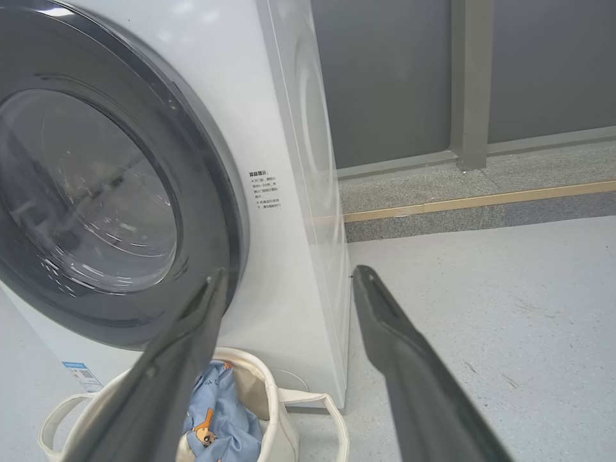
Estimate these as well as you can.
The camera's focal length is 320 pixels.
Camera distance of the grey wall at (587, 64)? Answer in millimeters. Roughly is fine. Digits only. 1194
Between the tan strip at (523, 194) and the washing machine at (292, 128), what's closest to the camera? washing machine
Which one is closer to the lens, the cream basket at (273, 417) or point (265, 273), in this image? cream basket at (273, 417)
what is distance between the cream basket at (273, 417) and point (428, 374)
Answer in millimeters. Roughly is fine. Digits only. 398
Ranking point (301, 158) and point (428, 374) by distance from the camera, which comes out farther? point (301, 158)
